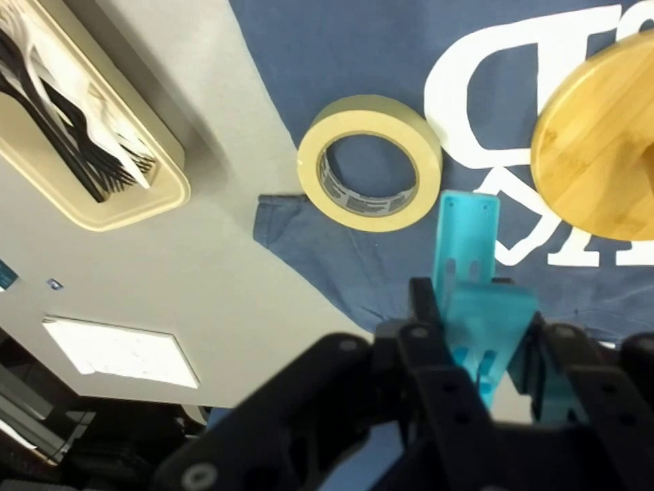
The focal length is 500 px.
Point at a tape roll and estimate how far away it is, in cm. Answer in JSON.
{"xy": [360, 114], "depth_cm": 35.6}
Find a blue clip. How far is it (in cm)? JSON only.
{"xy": [488, 309], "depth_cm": 14.1}
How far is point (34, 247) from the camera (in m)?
0.614
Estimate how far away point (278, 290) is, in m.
0.574
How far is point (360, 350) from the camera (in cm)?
11.8
